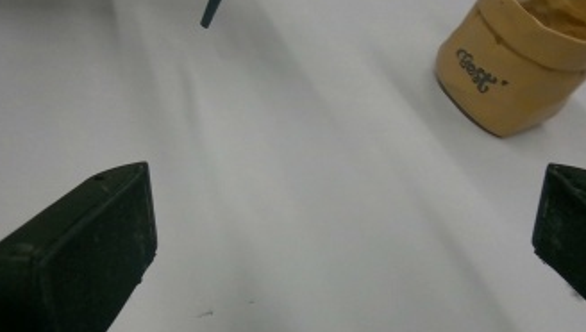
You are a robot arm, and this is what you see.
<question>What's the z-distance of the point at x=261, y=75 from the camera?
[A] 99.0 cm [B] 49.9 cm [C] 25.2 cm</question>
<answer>[C] 25.2 cm</answer>
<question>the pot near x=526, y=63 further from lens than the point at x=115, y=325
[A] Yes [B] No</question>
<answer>[A] Yes</answer>
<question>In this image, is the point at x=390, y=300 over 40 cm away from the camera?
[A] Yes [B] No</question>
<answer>[B] No</answer>
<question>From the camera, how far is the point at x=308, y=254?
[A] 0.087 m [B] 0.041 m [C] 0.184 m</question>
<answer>[C] 0.184 m</answer>
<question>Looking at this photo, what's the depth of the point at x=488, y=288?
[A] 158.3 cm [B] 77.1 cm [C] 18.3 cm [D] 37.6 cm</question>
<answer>[C] 18.3 cm</answer>
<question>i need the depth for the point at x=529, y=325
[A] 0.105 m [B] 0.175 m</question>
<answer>[B] 0.175 m</answer>
